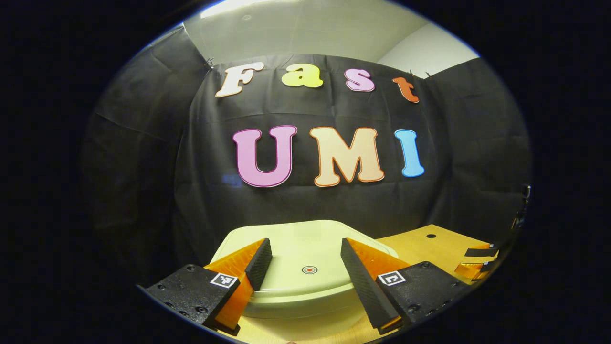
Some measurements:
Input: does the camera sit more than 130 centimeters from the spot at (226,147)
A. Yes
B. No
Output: B.
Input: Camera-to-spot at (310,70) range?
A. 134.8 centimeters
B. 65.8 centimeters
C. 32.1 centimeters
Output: B.
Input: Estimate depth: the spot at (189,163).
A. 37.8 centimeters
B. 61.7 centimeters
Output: B.
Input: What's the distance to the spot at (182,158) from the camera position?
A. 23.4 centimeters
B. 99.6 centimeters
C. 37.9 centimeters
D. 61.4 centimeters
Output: D.
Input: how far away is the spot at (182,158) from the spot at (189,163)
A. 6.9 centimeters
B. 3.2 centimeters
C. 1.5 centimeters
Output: A.
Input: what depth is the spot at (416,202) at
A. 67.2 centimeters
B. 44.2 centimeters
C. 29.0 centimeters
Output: A.
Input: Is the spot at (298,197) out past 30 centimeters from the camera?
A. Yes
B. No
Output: A.
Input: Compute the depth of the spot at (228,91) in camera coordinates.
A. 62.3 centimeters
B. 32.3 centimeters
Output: A.
